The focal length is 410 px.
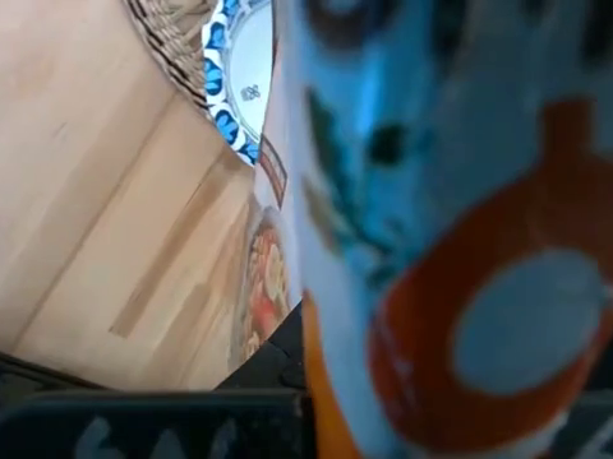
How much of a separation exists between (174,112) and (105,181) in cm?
7.9

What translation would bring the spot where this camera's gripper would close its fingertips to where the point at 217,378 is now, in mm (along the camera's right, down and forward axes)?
(-93, 124, 287)

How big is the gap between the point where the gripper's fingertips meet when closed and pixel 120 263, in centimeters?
27.9

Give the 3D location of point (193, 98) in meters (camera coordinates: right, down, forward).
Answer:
(-0.094, -0.109, 0.342)

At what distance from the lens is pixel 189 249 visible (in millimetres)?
363

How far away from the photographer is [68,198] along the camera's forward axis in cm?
31.2

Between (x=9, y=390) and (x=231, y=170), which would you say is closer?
(x=9, y=390)

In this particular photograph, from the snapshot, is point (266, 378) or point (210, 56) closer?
point (266, 378)

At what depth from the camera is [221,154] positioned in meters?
0.362

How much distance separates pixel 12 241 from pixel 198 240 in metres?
0.140

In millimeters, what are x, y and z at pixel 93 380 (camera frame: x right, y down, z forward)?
(-180, 128, 342)

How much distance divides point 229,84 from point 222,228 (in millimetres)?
125

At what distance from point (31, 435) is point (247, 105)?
34.2 centimetres

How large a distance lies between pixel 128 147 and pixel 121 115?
0.025m

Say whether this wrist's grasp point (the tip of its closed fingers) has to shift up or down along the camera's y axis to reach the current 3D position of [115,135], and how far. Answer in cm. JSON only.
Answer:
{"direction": "up", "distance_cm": 9.4}

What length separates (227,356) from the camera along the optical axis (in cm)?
39.7

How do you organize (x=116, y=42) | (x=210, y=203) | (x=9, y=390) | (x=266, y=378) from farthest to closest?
(x=210, y=203)
(x=116, y=42)
(x=9, y=390)
(x=266, y=378)

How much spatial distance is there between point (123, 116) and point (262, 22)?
140mm

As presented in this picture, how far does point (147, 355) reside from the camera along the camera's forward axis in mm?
360

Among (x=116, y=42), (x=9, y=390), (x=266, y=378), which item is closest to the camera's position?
(x=266, y=378)

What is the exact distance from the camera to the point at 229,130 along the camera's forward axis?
34.6cm

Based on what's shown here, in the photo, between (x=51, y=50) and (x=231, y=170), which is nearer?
(x=51, y=50)

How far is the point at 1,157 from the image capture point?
0.945 ft

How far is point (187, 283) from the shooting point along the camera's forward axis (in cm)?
36.7

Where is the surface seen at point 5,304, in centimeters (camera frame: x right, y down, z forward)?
(-22.8, 5.6, 30.3)

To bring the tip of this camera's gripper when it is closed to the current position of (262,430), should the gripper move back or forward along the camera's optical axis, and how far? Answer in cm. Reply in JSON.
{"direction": "back", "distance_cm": 7.4}

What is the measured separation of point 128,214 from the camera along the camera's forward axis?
1.096 ft
